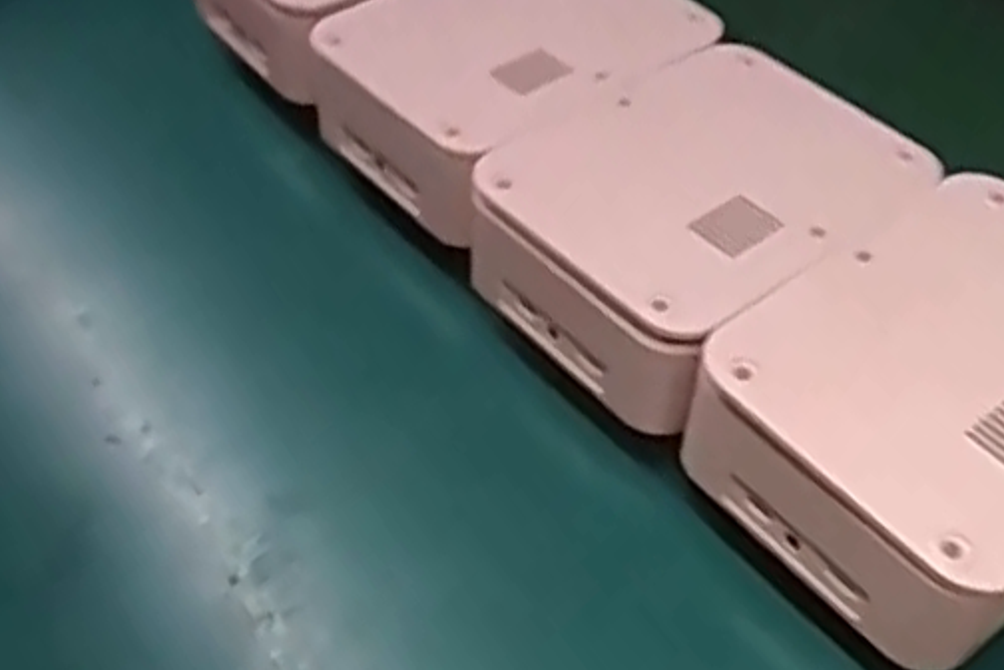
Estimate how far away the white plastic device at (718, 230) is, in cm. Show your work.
Opposite edges: (536, 347), (809, 80)
Real size ≈ 12.2 cm
Size in the image = √((809 - 536)² + (347 - 80)²) = 382 px
Focal length ≈ 1190 px
Depth = focal length · real size / size in the image = 1190 · 12.2 / 382 = 38.0 cm
